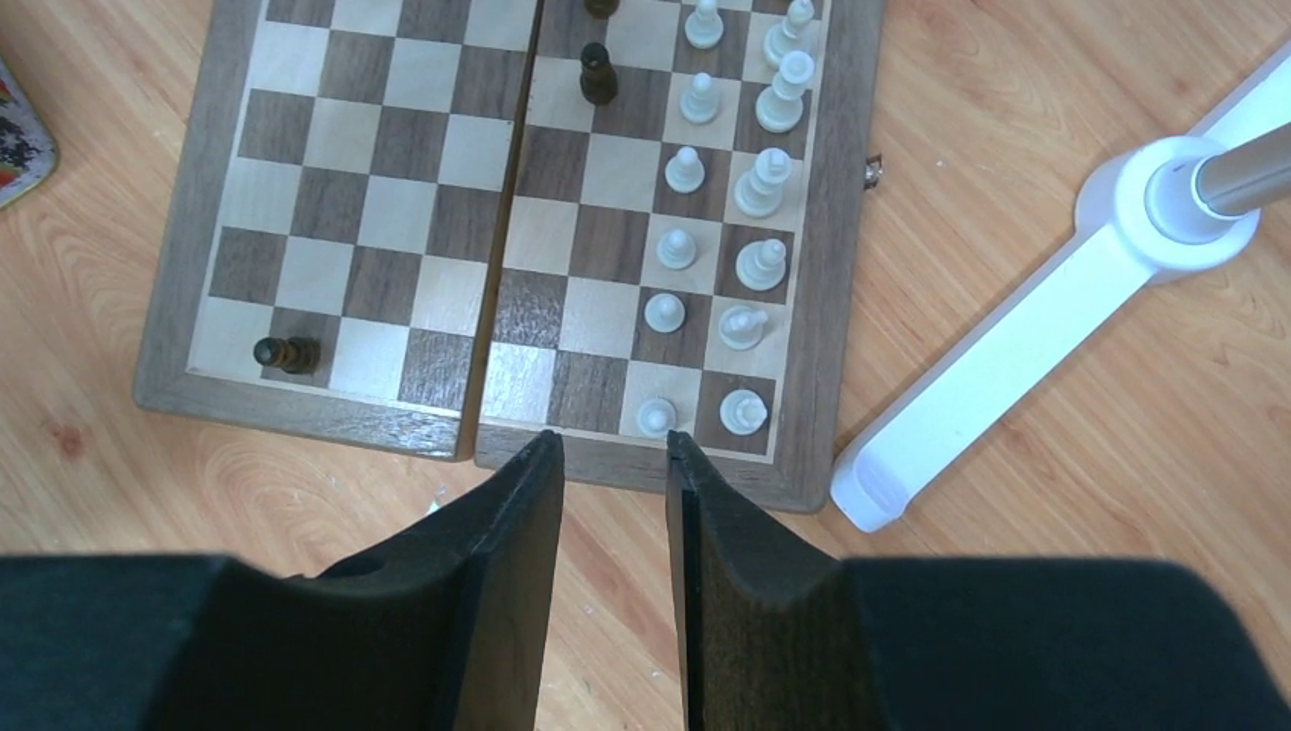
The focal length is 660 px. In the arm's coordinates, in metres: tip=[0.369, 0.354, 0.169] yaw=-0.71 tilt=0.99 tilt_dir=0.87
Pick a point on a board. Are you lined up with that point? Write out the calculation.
Board: at (580, 358)
Where the gripper would land if it went straight down: (630, 446)
Error right in the picture ≈ -0.020 m
Error up in the picture ≈ 0.036 m
Picture right, in the arm's axes = (cos(yaw), sin(yaw)) = (cos(-0.71), sin(-0.71)) = (0.758, -0.652)
Picture up, in the arm's axes = (-sin(yaw), cos(yaw)) = (0.652, 0.758)
Move = error right · picture right + error up · picture up = -0.020 · (0.758, -0.652) + 0.036 · (0.652, 0.758) = (0.008, 0.040) m
Target = tip + move = (0.369, 0.354) + (0.008, 0.040) = (0.377, 0.394) m
Length of the move = √(0.008² + 0.040²) = 0.041 m
Lined up (within 0.02 m)? 0.041 ≥ 0.02, so no
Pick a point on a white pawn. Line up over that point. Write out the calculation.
White pawn: at (777, 110)
Where the gripper would land if it went straight down: (630, 446)
Error right in the picture ≈ 0.059 m
Error up in the picture ≈ 0.135 m
Picture right, in the arm's axes = (cos(yaw), sin(yaw)) = (cos(-0.71), sin(-0.71)) = (0.758, -0.652)
Picture up, in the arm's axes = (-sin(yaw), cos(yaw)) = (0.652, 0.758)
Move = error right · picture right + error up · picture up = 0.059 · (0.758, -0.652) + 0.135 · (0.652, 0.758) = (0.133, 0.064) m
Target = tip + move = (0.369, 0.354) + (0.133, 0.064) = (0.502, 0.418) m
Length of the move = √(0.133² + 0.064²) = 0.148 m
Lined up already (within 0.02 m)? 0.148 ≥ 0.02, so no
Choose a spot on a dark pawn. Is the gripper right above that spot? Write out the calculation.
Dark pawn: at (599, 82)
Where the gripper would land if it went straight down: (630, 446)
Error right in the picture ≈ -0.013 m
Error up in the picture ≈ 0.143 m
Picture right, in the arm's axes = (cos(yaw), sin(yaw)) = (cos(-0.71), sin(-0.71)) = (0.758, -0.652)
Picture up, in the arm's axes = (-sin(yaw), cos(yaw)) = (0.652, 0.758)
Move = error right · picture right + error up · picture up = -0.013 · (0.758, -0.652) + 0.143 · (0.652, 0.758) = (0.083, 0.117) m
Target = tip + move = (0.369, 0.354) + (0.083, 0.117) = (0.452, 0.471) m
Length of the move = √(0.083² + 0.117²) = 0.143 m
Lined up (within 0.02 m)? 0.143 ≥ 0.02, so no
